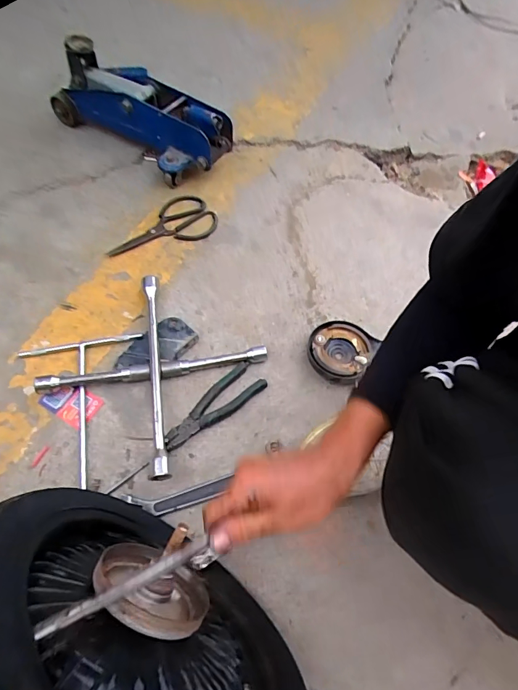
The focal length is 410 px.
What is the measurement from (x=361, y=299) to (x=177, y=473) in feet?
1.43

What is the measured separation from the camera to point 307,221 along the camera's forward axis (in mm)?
834

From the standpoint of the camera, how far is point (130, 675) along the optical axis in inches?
11.34

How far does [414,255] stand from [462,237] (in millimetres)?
514

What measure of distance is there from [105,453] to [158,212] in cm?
46.2

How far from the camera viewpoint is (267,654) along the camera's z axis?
406mm

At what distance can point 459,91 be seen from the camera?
3.673 ft

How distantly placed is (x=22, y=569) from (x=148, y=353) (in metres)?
0.39

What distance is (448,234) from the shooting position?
35.9 cm

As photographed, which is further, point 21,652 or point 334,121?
point 334,121

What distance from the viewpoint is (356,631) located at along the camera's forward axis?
51.0cm

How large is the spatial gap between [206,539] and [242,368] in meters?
0.35

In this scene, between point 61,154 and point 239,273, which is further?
point 61,154

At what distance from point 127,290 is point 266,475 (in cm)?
49.0

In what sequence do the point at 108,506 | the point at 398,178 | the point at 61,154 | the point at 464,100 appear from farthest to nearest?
the point at 464,100, the point at 398,178, the point at 61,154, the point at 108,506

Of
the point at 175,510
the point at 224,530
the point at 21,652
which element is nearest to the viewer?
the point at 21,652

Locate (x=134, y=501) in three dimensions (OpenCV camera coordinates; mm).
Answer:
(-168, 212, 559)

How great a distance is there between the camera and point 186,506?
567mm

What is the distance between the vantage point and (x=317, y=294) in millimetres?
754

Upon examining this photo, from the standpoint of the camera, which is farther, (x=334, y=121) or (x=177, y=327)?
(x=334, y=121)

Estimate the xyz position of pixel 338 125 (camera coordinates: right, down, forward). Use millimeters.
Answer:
(189, -523, 988)

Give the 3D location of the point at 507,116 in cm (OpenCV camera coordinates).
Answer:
(66.9, -61.7, 111.6)

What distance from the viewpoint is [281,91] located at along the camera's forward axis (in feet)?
3.06
